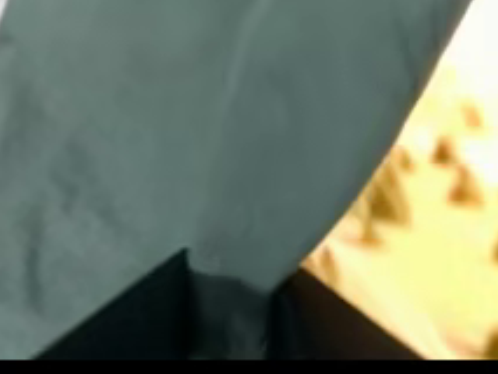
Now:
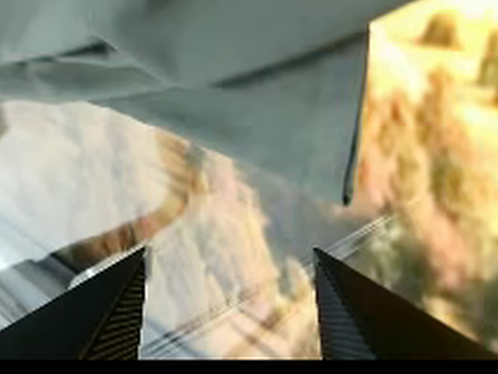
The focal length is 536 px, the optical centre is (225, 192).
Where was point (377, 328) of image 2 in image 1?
on the gripper
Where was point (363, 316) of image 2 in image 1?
on the gripper
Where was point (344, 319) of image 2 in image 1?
on the gripper
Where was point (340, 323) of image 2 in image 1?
on the gripper
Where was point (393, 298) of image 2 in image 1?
on the gripper
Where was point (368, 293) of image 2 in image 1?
on the gripper
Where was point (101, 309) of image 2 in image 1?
on the gripper
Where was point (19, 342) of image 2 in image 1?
on the gripper
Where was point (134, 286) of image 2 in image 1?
on the gripper
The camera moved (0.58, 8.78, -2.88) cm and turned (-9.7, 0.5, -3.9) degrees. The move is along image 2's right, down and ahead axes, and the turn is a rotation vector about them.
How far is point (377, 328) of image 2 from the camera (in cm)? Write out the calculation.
Match in image 1: it moves with the camera, so can't triangulate
Depth by eye ~ 13.7 cm
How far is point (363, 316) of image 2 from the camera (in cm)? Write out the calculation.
Match in image 1: it moves with the camera, so can't triangulate
Depth by eye ~ 14.6 cm
